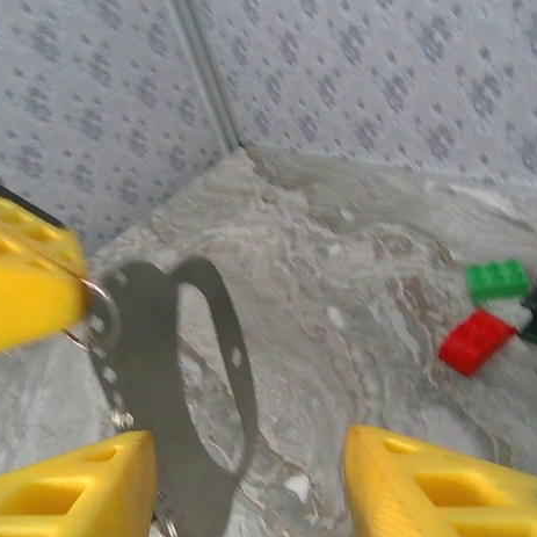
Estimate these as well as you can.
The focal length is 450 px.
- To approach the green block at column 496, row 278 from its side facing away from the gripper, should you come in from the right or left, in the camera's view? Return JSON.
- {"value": "right"}
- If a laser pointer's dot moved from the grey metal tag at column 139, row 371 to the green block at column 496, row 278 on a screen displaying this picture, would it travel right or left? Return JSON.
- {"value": "right"}
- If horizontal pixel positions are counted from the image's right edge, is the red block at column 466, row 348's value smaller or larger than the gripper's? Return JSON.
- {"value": "smaller"}
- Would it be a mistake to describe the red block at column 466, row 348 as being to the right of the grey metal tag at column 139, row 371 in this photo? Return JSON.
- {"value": "no"}
